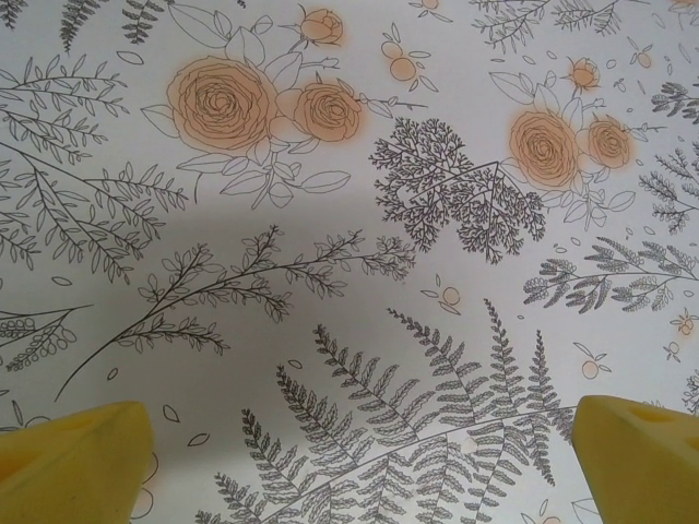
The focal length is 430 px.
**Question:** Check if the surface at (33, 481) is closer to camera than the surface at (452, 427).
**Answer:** yep

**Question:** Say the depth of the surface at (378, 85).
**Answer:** approximately 0.182m

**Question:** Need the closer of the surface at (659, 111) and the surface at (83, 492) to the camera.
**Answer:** the surface at (83, 492)

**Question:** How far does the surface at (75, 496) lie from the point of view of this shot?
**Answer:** approximately 0.070m

